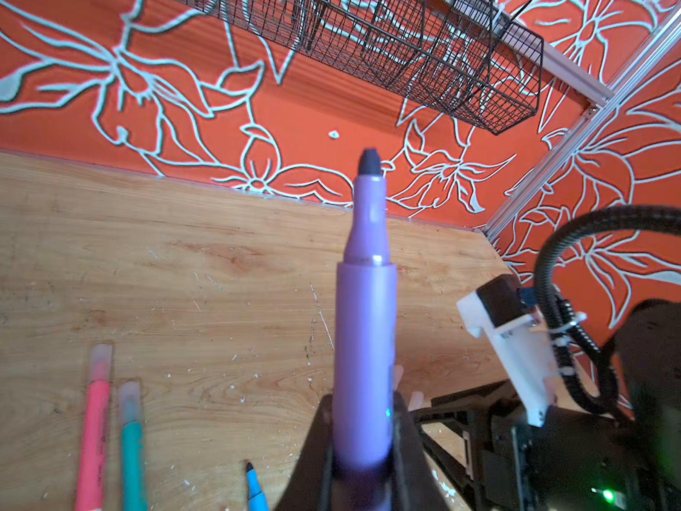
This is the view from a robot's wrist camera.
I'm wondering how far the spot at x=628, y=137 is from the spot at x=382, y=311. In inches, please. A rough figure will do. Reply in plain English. Close to 34 in.
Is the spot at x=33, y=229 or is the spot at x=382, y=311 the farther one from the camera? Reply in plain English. I'd go with the spot at x=33, y=229.
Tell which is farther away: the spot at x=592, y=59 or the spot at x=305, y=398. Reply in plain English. Looks like the spot at x=592, y=59.
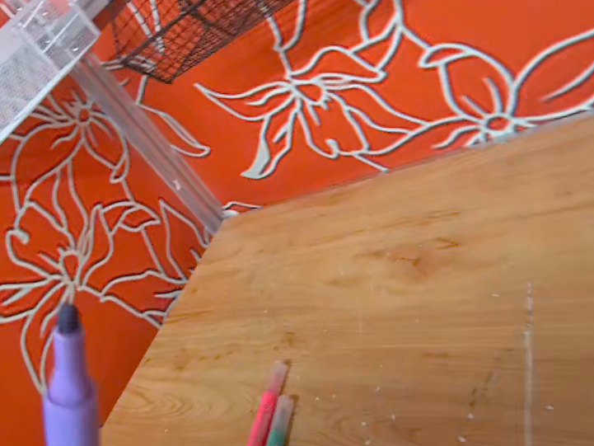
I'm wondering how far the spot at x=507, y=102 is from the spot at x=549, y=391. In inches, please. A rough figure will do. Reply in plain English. Close to 13 in.
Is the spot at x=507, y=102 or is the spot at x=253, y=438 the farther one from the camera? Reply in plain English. I'd go with the spot at x=507, y=102.
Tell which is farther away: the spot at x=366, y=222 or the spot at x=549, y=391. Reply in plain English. Looks like the spot at x=366, y=222.
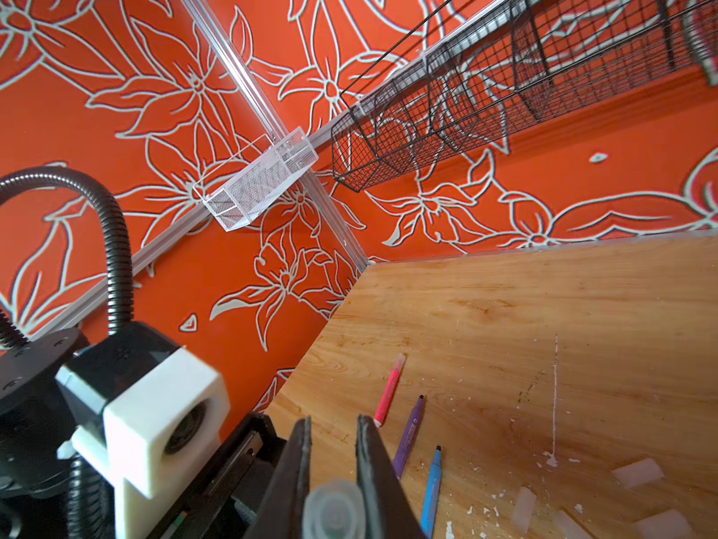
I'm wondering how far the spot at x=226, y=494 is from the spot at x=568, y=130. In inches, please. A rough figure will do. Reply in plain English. Close to 24 in.
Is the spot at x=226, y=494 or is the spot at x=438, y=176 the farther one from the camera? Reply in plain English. I'd go with the spot at x=438, y=176.
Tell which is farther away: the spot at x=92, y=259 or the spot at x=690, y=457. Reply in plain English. Looks like the spot at x=92, y=259.
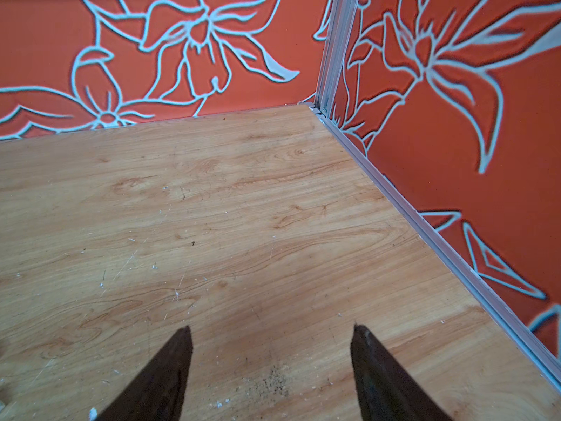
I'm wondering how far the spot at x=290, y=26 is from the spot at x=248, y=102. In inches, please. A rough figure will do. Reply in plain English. Close to 6 in.
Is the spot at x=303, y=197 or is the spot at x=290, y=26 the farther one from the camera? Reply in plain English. I'd go with the spot at x=290, y=26.
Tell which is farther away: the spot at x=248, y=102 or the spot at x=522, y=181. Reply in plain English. Looks like the spot at x=248, y=102.
